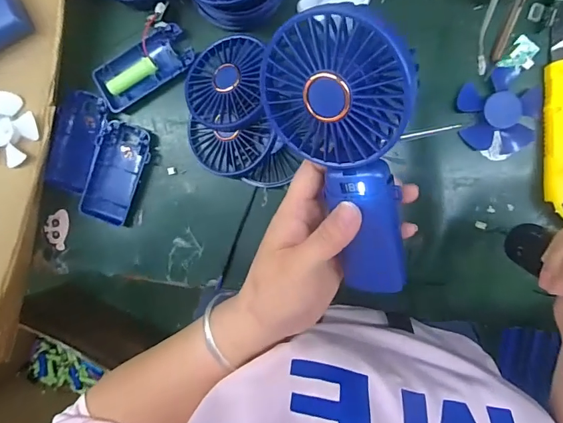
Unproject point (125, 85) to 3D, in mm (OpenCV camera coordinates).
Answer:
(-146, -118, 401)

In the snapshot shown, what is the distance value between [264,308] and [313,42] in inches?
6.65

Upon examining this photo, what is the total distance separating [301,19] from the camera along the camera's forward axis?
0.218 m

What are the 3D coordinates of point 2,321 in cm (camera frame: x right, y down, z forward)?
(-26.1, 10.3, 40.9)

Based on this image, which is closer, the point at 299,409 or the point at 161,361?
the point at 299,409

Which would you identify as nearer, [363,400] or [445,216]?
[363,400]

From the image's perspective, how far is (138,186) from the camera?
1.354ft

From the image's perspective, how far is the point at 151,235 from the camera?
16.62 inches

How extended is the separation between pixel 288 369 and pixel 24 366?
3.844 feet

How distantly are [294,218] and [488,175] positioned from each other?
0.198 m

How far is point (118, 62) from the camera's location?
1.315 feet

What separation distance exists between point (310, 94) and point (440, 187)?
0.648ft

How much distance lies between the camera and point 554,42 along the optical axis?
0.354 meters

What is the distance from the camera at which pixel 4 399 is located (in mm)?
1136

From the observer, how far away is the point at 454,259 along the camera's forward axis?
0.379 meters

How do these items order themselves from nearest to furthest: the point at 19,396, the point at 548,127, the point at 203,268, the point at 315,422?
the point at 315,422, the point at 548,127, the point at 203,268, the point at 19,396

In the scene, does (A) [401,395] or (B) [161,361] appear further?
(B) [161,361]

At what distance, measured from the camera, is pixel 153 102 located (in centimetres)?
40.7

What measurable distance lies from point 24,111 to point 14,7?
0.093 meters

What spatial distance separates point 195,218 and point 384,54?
262mm

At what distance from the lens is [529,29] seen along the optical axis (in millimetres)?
358

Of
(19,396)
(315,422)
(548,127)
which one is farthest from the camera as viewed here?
(19,396)

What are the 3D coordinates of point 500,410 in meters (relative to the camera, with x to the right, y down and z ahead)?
(0.147, 0.133, 0.287)
